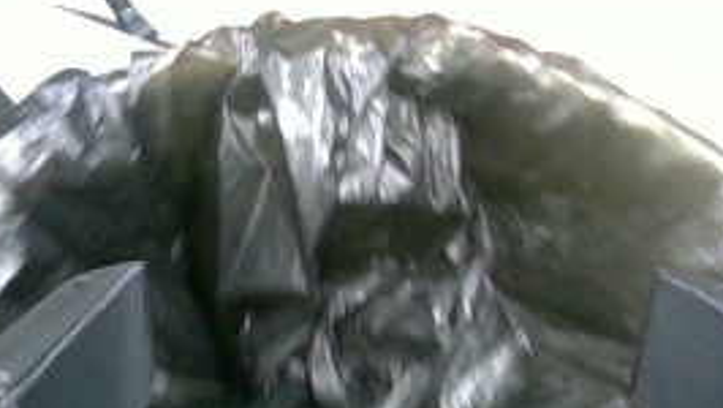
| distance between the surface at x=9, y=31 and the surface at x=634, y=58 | 36 cm |
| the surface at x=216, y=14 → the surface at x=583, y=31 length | 25 cm |
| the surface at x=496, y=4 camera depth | 42 cm |
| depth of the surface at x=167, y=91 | 15 cm |
